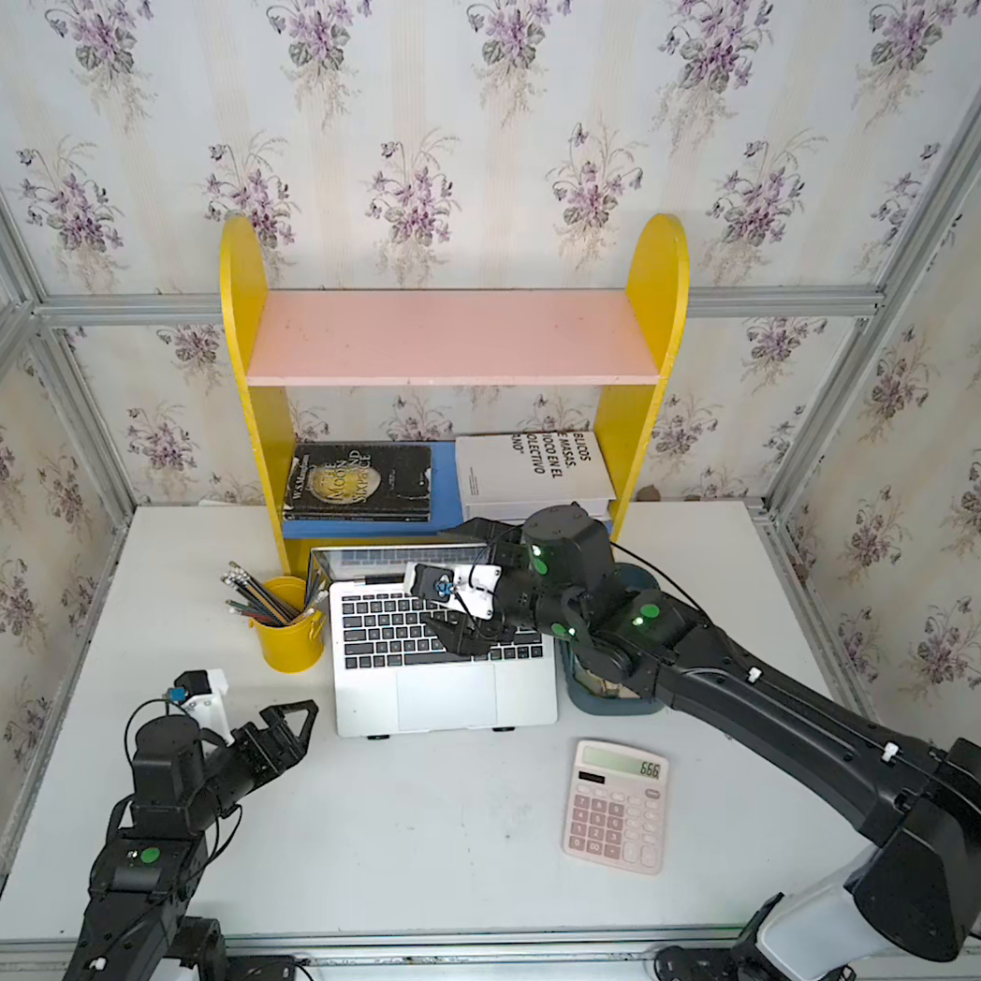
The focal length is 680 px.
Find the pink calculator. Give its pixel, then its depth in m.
(614, 812), 0.859 m
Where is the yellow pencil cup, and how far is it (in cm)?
(297, 646), 96.4 cm
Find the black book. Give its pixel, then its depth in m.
(391, 483), 1.036 m
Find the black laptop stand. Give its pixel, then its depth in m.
(376, 737), 0.930 m
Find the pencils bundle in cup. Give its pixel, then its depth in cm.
(252, 600), 93.8 cm
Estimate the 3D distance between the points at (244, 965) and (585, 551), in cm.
60.1
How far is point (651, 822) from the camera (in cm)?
85.2
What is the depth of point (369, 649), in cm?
93.1
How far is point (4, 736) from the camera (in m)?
0.920
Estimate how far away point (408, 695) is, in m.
0.944
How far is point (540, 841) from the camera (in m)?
0.855
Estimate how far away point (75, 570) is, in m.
1.104
